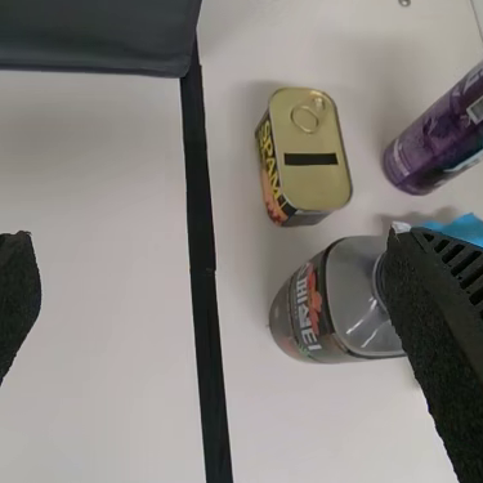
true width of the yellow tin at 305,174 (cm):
6.4
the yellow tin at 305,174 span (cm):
10.6
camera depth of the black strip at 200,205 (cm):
39.4
